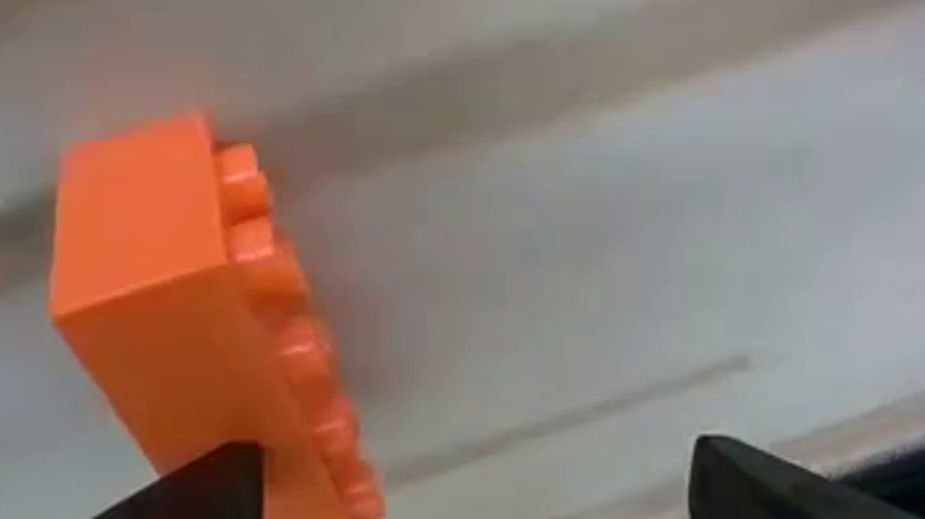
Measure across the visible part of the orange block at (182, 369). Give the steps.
True span ≈ 2.5 cm
Edges: (108, 398), (318, 316)
Span in the image = √((318 - 108)² + (398 - 316)²) = 225 px
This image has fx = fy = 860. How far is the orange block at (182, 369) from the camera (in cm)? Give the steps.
Depth = focal length × true span / span in the image = 860 × 2.5 / 225 = 9.6 cm
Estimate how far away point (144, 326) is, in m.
0.09
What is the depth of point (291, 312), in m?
0.10
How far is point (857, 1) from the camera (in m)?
0.12
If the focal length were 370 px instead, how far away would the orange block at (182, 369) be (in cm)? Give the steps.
Depth = focal length × true span / span in the image = 370 × 2.5 / 225 = 4.1 cm
